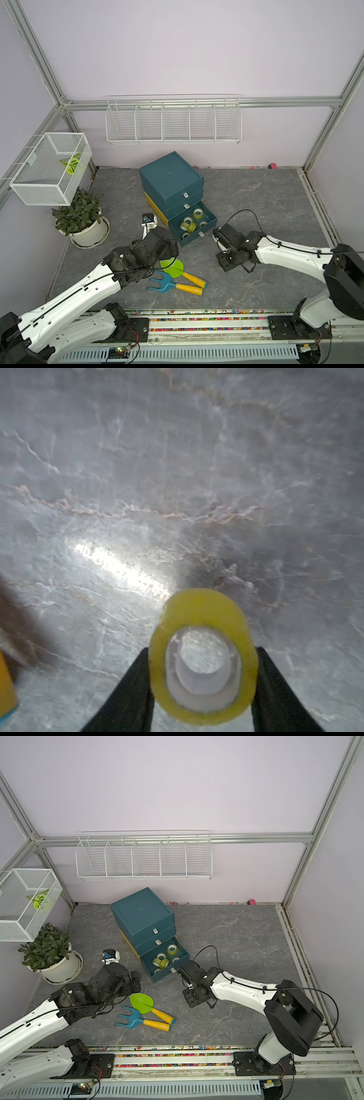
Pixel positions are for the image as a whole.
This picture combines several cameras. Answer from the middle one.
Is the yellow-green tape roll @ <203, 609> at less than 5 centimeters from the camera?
Nope.
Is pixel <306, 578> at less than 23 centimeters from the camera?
Yep.
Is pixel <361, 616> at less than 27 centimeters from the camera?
Yep.
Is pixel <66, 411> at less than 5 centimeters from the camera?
Nope.
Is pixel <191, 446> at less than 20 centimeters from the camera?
Yep.
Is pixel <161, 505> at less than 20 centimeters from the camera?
Yep.
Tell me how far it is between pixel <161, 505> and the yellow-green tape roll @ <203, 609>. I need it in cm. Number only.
6.1
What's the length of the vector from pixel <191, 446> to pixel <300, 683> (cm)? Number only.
14.7
